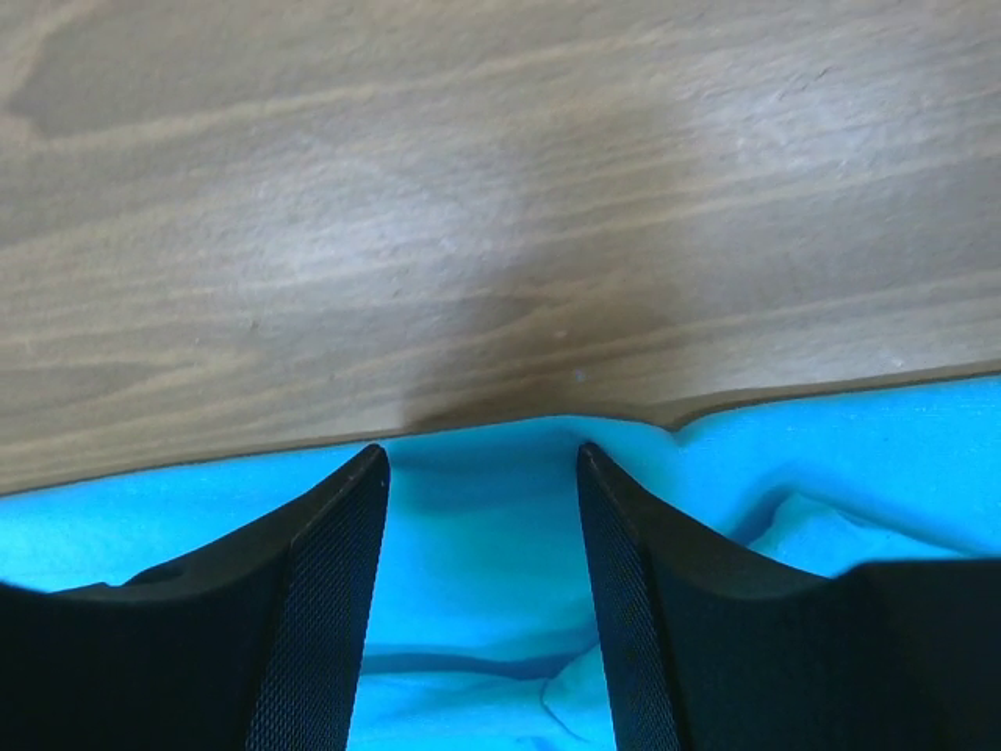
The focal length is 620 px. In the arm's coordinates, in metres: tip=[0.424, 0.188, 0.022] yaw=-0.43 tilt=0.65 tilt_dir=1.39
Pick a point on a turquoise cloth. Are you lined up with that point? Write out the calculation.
Turquoise cloth: pixel (480, 645)
Where the gripper would land, going straight down: (484, 451)
Error right in the picture: about -0.002 m
Error up in the picture: about -0.057 m
Picture right, in the arm's axes = (cos(yaw), sin(yaw)) = (cos(-0.43), sin(-0.43)) = (0.909, -0.417)
Picture up, in the arm's axes = (-sin(yaw), cos(yaw)) = (0.417, 0.909)
Move = error right * picture right + error up * picture up = -0.002 * (0.909, -0.417) + (-0.057) * (0.417, 0.909) = (-0.026, -0.051) m
Target = tip + move = (0.424, 0.188) + (-0.026, -0.051) = (0.398, 0.137) m
Distance to move = sqrt((-0.026)^2 + (-0.051)^2) = 0.057 m
Lined up (within 0.02 m)? 0.057 >= 0.02, so no
